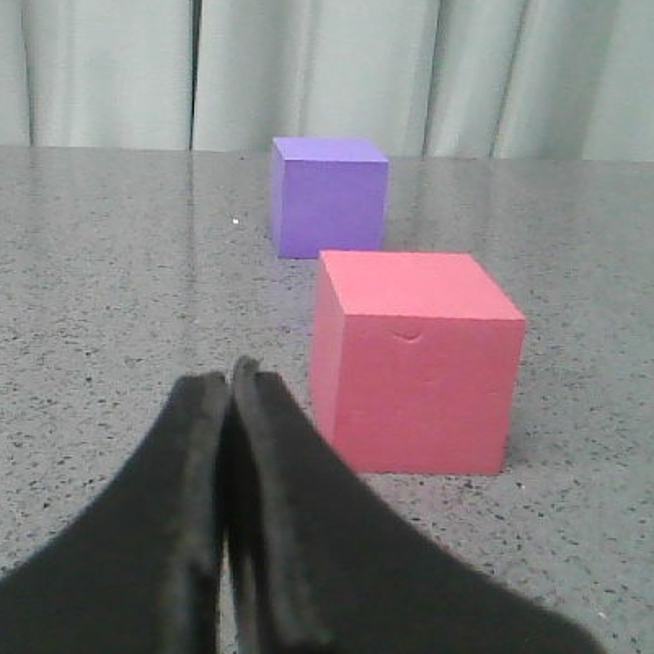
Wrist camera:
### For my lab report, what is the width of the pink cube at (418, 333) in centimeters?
7.6 centimeters

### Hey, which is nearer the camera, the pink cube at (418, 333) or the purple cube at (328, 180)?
the pink cube

